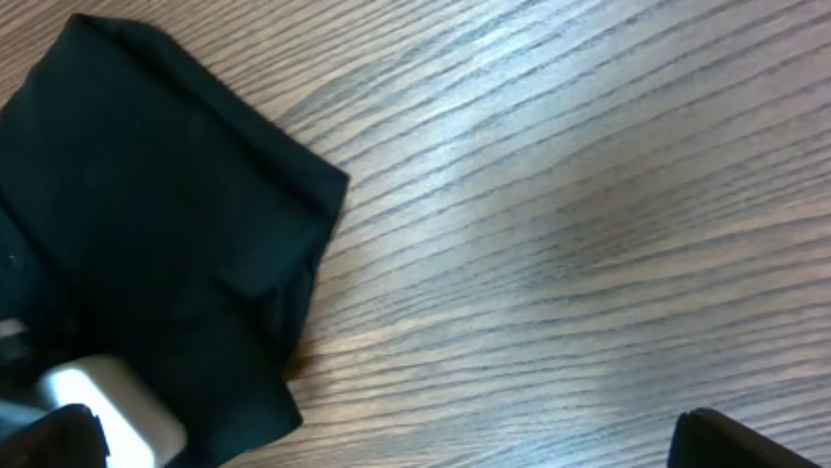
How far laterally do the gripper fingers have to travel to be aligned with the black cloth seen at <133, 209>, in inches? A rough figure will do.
Left: 5 inches
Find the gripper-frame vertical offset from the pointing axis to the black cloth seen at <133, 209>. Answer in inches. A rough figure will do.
Down: 2 inches
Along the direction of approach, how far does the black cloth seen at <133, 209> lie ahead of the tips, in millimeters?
212 millimeters
